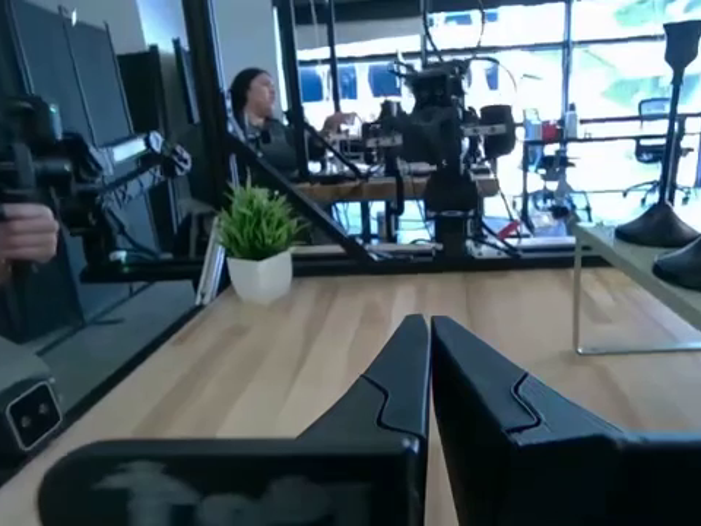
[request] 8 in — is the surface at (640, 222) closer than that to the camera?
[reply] No.
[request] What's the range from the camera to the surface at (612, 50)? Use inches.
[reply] 123.5 in.
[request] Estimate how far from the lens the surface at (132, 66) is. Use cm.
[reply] 299.0 cm.
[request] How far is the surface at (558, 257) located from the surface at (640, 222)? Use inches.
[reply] 14.3 in.
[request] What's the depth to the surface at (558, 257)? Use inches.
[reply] 28.7 in.
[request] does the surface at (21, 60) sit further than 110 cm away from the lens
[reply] Yes.
